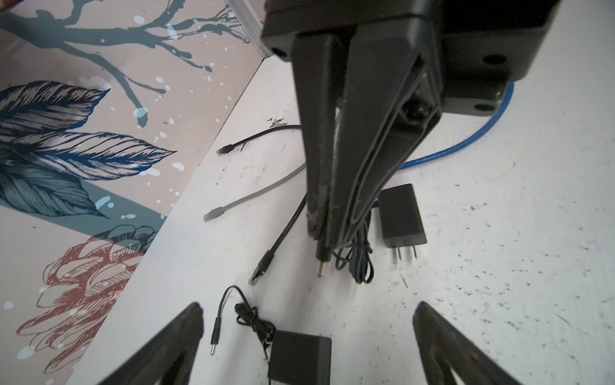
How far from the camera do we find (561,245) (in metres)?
0.155

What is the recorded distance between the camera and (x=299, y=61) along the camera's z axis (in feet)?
0.275

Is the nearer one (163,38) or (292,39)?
(292,39)

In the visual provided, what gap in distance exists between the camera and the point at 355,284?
0.212 metres

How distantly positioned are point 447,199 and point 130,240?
594 millimetres

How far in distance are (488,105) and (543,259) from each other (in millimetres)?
141

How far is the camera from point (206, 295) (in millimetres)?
307

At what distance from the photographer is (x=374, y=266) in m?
0.211

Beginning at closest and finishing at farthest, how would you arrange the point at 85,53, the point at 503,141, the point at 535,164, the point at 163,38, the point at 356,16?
the point at 356,16, the point at 535,164, the point at 503,141, the point at 85,53, the point at 163,38

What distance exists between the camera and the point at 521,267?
6.28 inches

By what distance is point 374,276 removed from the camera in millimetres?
207

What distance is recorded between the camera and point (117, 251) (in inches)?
18.02

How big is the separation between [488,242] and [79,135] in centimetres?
64.4

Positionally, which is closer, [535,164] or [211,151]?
[535,164]

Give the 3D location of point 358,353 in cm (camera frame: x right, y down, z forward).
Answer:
(4.5, 13.1, 18.3)

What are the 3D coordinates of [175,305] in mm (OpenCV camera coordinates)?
(-199, 168, 329)

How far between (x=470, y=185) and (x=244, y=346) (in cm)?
28.1

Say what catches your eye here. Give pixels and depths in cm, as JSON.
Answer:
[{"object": "slim black barrel plug", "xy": [322, 258], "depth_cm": 10.2}]
